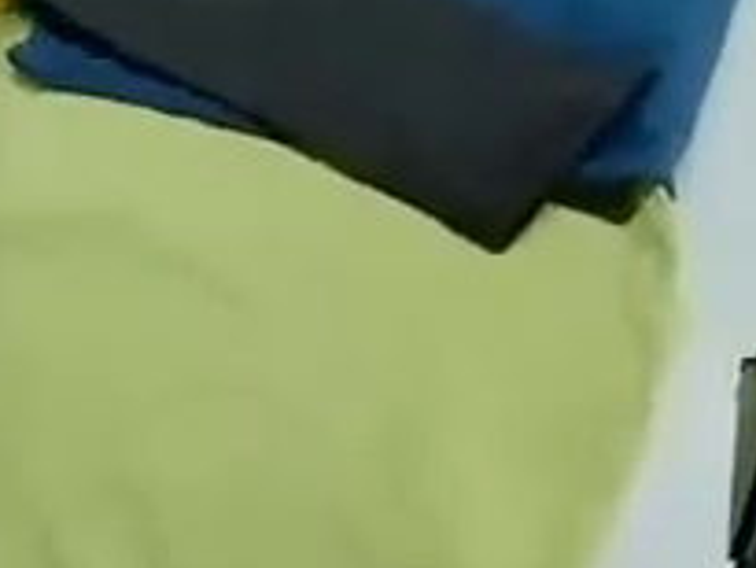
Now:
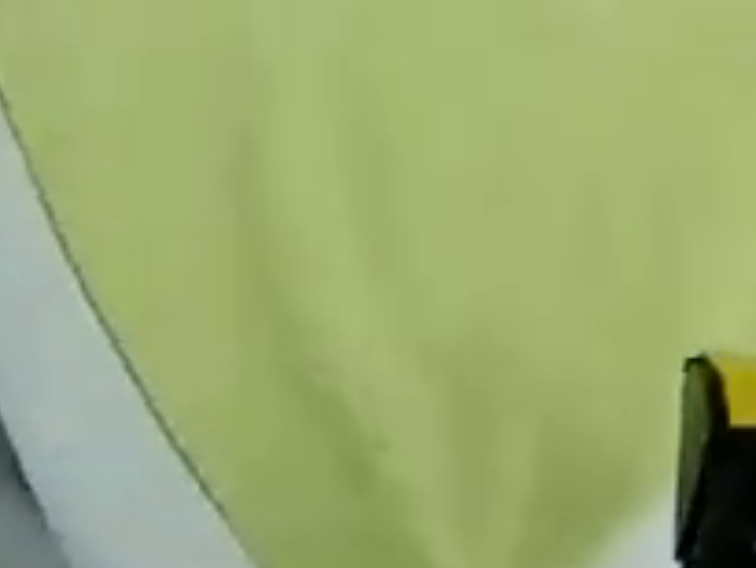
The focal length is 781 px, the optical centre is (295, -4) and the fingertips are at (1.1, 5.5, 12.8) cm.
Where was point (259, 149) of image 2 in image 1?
out of view
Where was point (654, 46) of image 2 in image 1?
[344, 363]
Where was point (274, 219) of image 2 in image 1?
out of view
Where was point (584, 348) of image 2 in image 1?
out of view
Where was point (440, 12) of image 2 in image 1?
[157, 411]
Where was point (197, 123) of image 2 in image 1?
[9, 566]
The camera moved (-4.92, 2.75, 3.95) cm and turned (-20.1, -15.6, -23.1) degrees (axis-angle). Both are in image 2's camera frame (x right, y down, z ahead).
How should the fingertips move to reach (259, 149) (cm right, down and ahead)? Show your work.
In image 1: out of view, so can't triangulate
Estimated depth ≈ 18.8 cm
Right of the camera = (x - centre x) · depth / focal length = (259 - 295) · 18.8 / 781 = -0.9 cm
Down from the camera = (y - centre y) · depth / focal length = (149 - (-4)) · 18.8 / 781 = 3.7 cm
From the fingertips = (right, down, depth) - fingertips = (-0.9, 3.7, 18.8) - (1.1, 5.5, 12.8) = (-2.0, -1.8, 6.0) cm
Is that point where the fingertips would close? no
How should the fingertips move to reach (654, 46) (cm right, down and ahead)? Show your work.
In image 1: (344, 363)
Lens distortion: too large to triangulate
Estimated depth ≈ 19.2 cm
Right of the camera ≈ 9.5 cm
Down from the camera ≈ 1.3 cm
From the fingertips = (right, down, depth) - fingertips = (9.5, 1.3, 19.2) - (1.1, 5.5, 12.8) = (8.4, -4.2, 6.4) cm
Is that point where the fingertips would close? no
